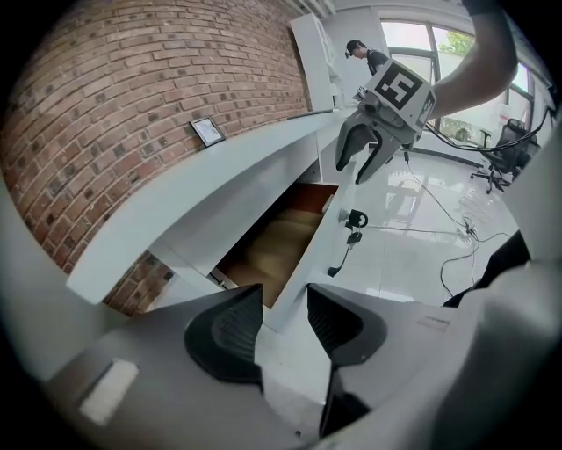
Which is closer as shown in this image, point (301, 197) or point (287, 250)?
point (287, 250)

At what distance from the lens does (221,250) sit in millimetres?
129

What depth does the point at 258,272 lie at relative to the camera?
28.2 centimetres

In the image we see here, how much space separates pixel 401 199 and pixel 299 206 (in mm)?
1161

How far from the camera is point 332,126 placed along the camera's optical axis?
35.5 cm

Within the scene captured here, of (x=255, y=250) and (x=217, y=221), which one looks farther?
(x=255, y=250)

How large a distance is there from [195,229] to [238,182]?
2.44 inches

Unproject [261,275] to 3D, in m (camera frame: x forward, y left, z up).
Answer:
(0.276, 0.049, -0.119)

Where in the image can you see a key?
(355, 218)

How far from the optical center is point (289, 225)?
14.52 inches

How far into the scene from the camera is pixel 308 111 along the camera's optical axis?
4.158ft

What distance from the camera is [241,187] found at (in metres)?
0.13

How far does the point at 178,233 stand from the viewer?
8.8 centimetres

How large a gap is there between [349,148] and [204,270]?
0.937 feet

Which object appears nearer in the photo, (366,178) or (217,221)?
(217,221)

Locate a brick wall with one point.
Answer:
(132, 89)

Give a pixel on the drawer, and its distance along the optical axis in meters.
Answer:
[279,244], 0.328 meters

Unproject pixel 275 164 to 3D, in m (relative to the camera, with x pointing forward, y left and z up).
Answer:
(0.171, 0.011, 0.076)

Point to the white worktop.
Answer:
(211,190)

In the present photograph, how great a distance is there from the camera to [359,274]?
0.64m

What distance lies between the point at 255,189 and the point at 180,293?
68.6 cm
